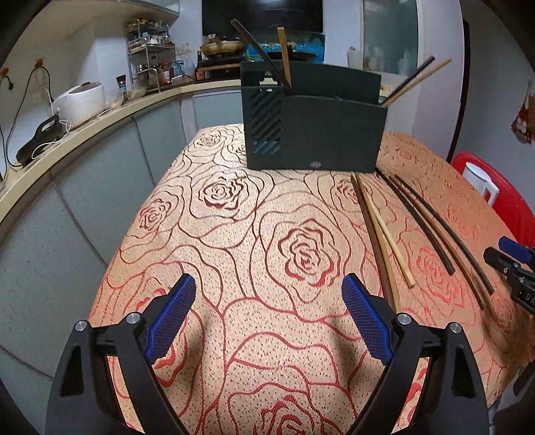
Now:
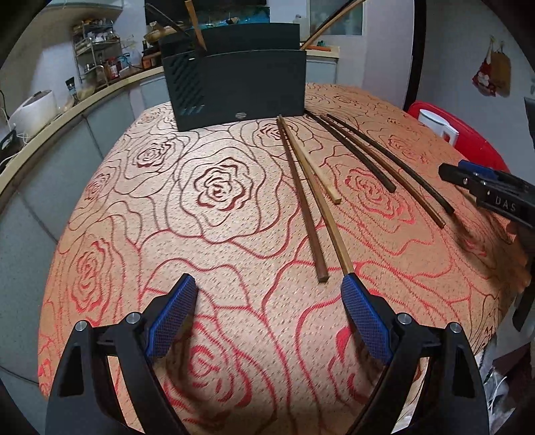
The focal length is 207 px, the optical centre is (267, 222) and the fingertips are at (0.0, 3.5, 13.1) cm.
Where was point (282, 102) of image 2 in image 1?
[358, 158]
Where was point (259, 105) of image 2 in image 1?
[335, 157]
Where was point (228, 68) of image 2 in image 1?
[312, 114]
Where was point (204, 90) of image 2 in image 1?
[283, 131]
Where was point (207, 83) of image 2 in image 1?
[287, 124]
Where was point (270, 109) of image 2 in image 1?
[344, 162]
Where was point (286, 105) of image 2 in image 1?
[360, 162]
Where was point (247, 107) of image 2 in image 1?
[323, 157]
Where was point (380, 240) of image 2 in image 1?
[438, 324]
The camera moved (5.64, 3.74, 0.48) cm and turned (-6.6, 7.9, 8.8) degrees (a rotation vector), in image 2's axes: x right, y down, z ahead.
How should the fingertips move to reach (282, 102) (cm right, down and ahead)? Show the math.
In image 1: (358, 158)
Lens distortion: too large to triangulate
Depth by eye ≈ 28.0 cm
Right of the camera ≈ 2.4 cm
Down from the camera ≈ -18.5 cm
From the fingertips = (right, down, depth) - fingertips = (2.4, -18.5, 28.0) - (0.0, 3.5, 13.1) = (2.4, -22.0, 14.9) cm
Between the fingers? no
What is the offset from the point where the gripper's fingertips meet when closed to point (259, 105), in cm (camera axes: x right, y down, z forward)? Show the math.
In image 1: (335, 157)
Lens distortion: too large to triangulate
Depth by eye ≈ 27.8 cm
Right of the camera ≈ -1.2 cm
Down from the camera ≈ -17.8 cm
From the fingertips = (right, down, depth) - fingertips = (-1.2, -17.8, 27.8) - (0.0, 3.5, 13.1) = (-1.2, -21.3, 14.7) cm
Between the fingers? no
